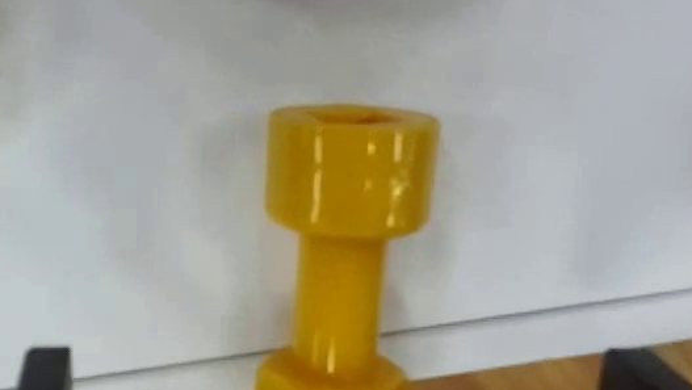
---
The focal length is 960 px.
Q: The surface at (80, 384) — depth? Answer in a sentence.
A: The surface at (80, 384) sits 0.195 metres from the camera.
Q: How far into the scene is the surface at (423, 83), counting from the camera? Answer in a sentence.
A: The picture puts the surface at (423, 83) at a depth of 0.190 metres.
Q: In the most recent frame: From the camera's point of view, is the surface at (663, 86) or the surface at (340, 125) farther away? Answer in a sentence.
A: For the surface at (340, 125) versus the surface at (663, 86), the deeper object is the surface at (663, 86).
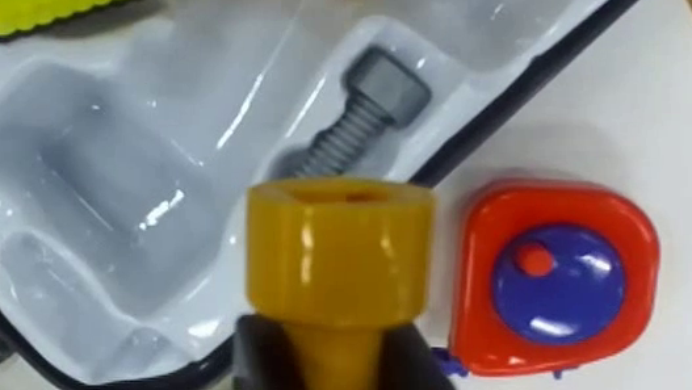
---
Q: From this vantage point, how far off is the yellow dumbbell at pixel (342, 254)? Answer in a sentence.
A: The range from the camera to the yellow dumbbell at pixel (342, 254) is 0.152 metres.
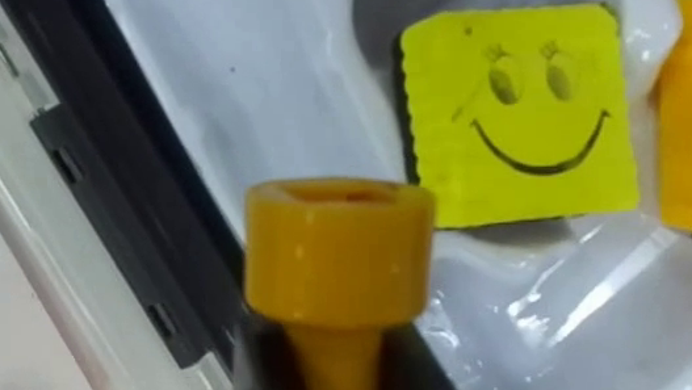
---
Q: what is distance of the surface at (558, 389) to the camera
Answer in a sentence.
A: From where the picture was taken, the surface at (558, 389) is about 0.288 metres away.
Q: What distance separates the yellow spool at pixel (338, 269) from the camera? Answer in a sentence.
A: The distance from the camera to the yellow spool at pixel (338, 269) is 0.151 metres.
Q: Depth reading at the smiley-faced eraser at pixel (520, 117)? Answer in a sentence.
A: The smiley-faced eraser at pixel (520, 117) has a depth from the camera of 0.241 metres.
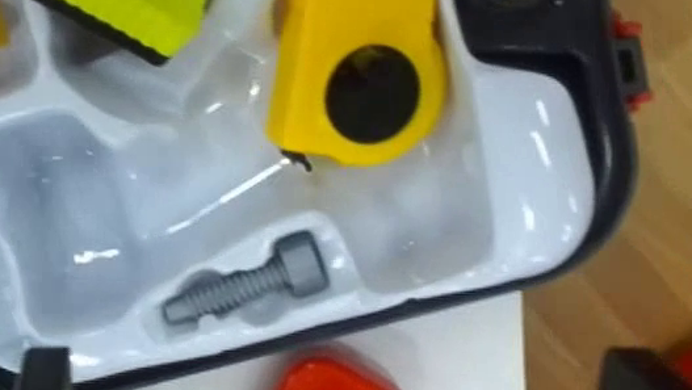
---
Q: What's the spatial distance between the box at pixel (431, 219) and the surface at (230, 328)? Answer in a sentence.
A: The box at pixel (431, 219) and the surface at (230, 328) sit about 0.073 metres from each other.
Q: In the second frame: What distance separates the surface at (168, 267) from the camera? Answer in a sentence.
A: From the lens, the surface at (168, 267) is about 0.266 metres away.
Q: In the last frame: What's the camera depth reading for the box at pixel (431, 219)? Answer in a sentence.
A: The camera depth at the box at pixel (431, 219) is 0.317 metres.
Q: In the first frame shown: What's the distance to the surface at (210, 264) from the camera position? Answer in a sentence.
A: The surface at (210, 264) is at a depth of 0.192 metres.
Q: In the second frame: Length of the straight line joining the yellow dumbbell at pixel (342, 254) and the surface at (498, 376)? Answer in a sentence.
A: The segment joining the yellow dumbbell at pixel (342, 254) and the surface at (498, 376) has a length of 0.160 metres.
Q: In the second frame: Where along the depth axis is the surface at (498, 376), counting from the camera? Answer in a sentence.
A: From the lens, the surface at (498, 376) is about 0.299 metres away.
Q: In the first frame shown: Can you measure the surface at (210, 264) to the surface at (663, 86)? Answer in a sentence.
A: The vector from the surface at (210, 264) to the surface at (663, 86) has a length of 0.091 metres.
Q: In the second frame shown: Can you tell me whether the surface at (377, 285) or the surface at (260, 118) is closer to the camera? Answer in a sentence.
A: Of the surface at (377, 285) and the surface at (260, 118), the one in front from the camera's view is the surface at (377, 285).
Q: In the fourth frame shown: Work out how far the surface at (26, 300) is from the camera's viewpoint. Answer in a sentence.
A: The camera depth at the surface at (26, 300) is 0.306 metres.
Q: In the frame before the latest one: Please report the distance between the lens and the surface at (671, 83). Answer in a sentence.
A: In camera coordinates, the surface at (671, 83) has a depth of 0.269 metres.
